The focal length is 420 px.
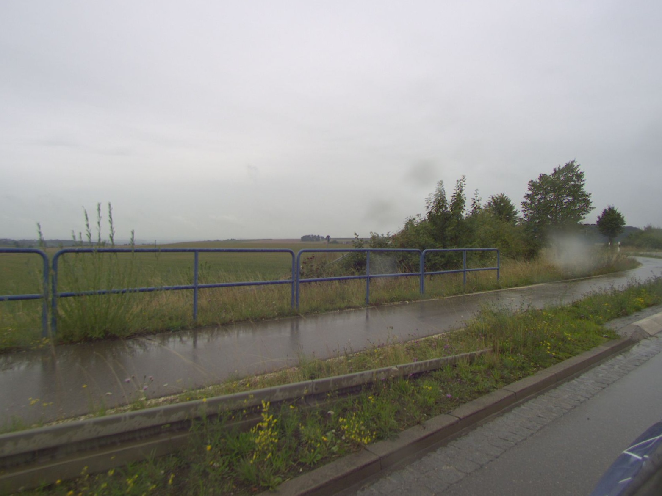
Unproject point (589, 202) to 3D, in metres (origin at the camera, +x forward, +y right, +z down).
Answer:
(28.06, 16.35, -2.79)

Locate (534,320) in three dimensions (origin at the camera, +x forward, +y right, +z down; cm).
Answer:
(740, 341, 117)

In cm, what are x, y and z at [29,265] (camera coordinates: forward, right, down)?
(468, -354, 19)

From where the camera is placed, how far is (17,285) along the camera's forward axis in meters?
4.99

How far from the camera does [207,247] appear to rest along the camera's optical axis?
263 inches

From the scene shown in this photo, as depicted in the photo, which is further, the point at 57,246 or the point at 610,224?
the point at 610,224

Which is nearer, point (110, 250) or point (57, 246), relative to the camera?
point (57, 246)

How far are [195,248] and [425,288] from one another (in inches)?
252

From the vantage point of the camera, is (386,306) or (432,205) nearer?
(386,306)

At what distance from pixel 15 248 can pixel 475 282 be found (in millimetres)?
11294

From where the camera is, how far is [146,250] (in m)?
6.00

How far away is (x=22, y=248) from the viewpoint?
16.3ft

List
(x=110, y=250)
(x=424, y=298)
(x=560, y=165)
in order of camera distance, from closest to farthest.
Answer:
1. (x=110, y=250)
2. (x=424, y=298)
3. (x=560, y=165)

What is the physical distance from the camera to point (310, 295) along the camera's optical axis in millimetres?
9194

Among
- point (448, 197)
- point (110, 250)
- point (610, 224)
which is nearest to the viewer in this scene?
point (110, 250)

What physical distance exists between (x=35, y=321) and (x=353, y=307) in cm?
556

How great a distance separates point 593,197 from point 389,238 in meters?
16.0

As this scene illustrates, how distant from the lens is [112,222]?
18.3 ft

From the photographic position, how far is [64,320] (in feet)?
18.5

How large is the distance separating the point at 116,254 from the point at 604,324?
771 cm

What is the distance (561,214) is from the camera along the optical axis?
27101mm

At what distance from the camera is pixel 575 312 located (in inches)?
335

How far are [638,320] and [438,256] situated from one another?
780 centimetres
